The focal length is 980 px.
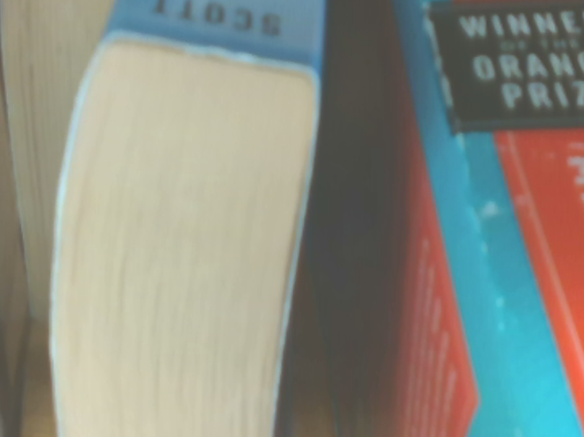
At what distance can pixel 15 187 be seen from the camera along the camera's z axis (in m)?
0.20

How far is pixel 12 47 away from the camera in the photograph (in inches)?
7.34

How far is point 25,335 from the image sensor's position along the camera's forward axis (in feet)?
0.71

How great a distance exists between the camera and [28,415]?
0.21 m

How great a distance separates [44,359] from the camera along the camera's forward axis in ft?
0.72

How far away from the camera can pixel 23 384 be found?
8.24 inches

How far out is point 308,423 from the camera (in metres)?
0.23

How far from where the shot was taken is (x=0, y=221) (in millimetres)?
179
